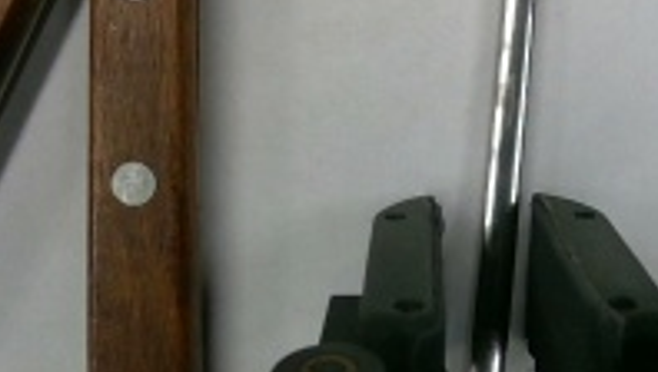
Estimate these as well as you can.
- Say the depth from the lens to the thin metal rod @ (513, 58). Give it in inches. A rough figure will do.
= 4
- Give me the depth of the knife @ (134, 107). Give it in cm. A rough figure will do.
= 10
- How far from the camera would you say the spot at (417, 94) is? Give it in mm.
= 108
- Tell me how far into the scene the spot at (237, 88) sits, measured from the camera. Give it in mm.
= 111
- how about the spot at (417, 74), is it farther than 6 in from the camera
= No.
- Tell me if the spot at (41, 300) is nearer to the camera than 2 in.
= No.
